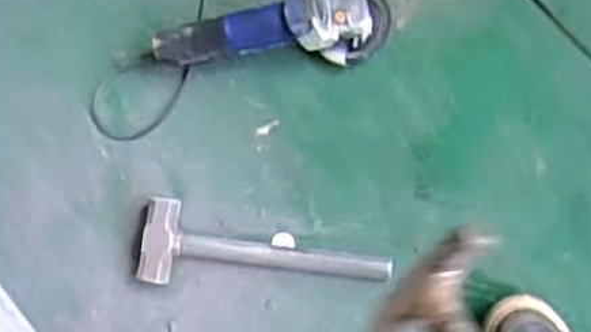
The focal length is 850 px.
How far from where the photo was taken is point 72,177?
1144 millimetres

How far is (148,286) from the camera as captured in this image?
1126 millimetres

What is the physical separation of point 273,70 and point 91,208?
0.307 m

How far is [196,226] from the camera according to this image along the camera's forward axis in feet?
3.663

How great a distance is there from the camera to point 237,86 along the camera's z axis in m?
1.105

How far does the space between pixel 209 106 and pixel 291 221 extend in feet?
0.599

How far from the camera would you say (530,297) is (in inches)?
39.79

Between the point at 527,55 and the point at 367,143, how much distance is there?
0.730 ft

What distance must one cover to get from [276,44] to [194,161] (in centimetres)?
19.8

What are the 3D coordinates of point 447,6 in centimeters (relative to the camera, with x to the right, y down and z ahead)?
(18.8, -19.8, 105.8)

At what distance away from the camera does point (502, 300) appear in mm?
1022

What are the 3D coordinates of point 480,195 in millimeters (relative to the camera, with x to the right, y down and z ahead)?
(231, 36, 1071)

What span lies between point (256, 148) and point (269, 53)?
0.124 meters

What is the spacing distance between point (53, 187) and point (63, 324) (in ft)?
0.602

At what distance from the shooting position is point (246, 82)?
3.627ft

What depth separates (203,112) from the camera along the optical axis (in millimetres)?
1113

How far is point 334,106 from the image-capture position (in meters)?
1.084

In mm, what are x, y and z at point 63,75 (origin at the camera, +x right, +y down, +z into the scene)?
(-315, -122, 1148)
